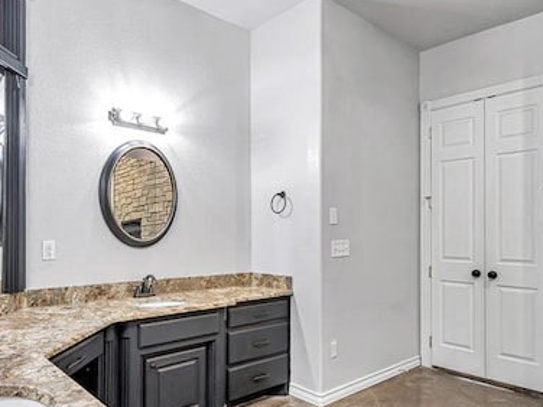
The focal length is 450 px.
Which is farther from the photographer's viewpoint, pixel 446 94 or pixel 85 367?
pixel 446 94

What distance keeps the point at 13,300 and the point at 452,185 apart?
3494mm

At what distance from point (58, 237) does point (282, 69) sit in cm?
207

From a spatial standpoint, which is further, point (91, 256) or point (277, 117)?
point (277, 117)

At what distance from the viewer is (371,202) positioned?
3685 millimetres

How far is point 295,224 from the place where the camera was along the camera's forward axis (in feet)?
11.0

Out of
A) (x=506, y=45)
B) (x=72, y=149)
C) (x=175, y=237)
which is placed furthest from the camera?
(x=506, y=45)

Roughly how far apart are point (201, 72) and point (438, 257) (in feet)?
8.47

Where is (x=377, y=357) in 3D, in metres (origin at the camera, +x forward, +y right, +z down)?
(3.64, 0.85, 1.25)

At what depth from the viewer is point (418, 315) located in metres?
4.11

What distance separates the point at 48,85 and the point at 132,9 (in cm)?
84

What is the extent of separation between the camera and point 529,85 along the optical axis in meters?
3.65

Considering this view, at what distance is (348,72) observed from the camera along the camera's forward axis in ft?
11.5

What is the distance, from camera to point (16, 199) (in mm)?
2324

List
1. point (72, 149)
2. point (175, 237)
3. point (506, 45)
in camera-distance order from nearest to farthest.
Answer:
point (72, 149) < point (175, 237) < point (506, 45)

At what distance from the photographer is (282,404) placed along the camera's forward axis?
3.09 meters

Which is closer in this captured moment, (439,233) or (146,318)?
(146,318)

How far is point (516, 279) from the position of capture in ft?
12.0

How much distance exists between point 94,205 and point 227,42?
176cm

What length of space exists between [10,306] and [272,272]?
185 cm

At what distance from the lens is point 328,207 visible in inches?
129

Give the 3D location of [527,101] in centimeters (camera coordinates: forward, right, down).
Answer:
(365, 196, -77)

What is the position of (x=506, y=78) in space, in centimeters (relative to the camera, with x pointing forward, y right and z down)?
(377, 186, -99)
